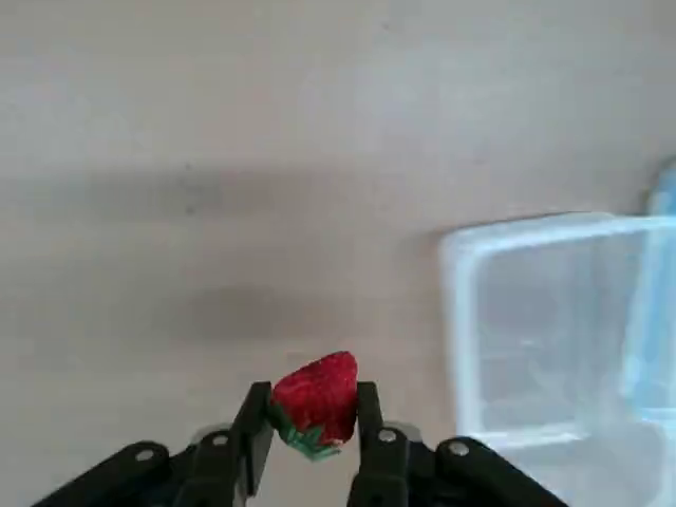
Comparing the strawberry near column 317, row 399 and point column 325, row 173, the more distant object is point column 325, row 173.
